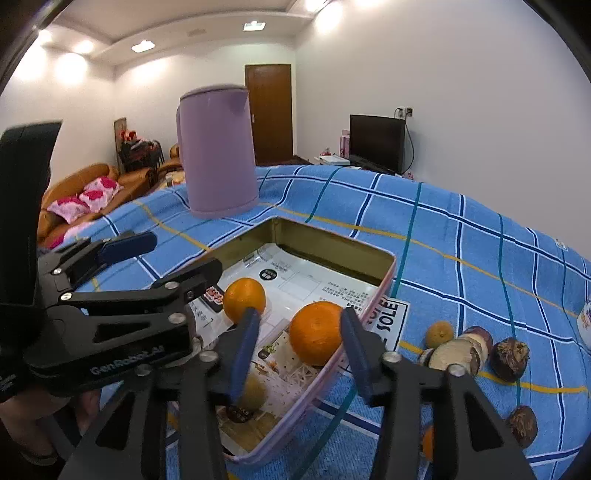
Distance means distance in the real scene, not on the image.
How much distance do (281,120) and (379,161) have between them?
2.907 m

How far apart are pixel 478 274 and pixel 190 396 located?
1.053ft

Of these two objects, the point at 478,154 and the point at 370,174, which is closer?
the point at 370,174

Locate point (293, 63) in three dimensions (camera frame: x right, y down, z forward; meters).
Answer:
(-0.096, -3.639, 3.195)

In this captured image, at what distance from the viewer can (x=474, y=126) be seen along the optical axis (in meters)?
0.892

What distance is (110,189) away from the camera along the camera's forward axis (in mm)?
1917

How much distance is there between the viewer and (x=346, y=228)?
32.8 centimetres

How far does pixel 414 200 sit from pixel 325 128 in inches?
117.54

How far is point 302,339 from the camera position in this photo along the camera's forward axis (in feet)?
0.468

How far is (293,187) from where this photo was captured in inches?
16.17

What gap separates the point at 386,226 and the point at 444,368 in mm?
230

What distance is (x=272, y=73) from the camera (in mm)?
3215

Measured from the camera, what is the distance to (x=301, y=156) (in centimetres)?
393.1

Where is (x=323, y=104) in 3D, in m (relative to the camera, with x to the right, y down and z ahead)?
(0.349, -2.101, 2.673)

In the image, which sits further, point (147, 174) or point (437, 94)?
point (147, 174)

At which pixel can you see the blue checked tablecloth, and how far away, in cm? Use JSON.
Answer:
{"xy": [462, 259], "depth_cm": 25.0}

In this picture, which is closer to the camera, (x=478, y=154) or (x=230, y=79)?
(x=478, y=154)

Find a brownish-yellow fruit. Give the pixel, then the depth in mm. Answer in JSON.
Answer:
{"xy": [255, 391], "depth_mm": 128}

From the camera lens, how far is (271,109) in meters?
3.618
